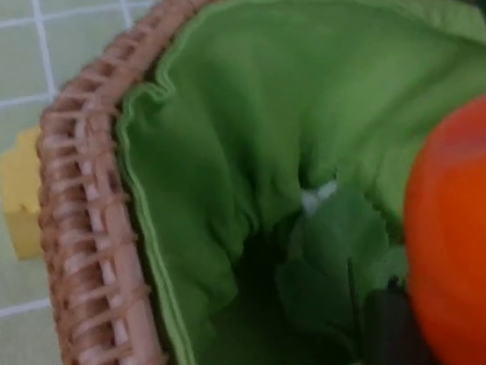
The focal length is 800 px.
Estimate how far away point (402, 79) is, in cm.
23.4
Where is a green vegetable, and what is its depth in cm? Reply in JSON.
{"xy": [344, 262], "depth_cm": 24.8}
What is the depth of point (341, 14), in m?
0.221
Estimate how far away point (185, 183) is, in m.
0.214
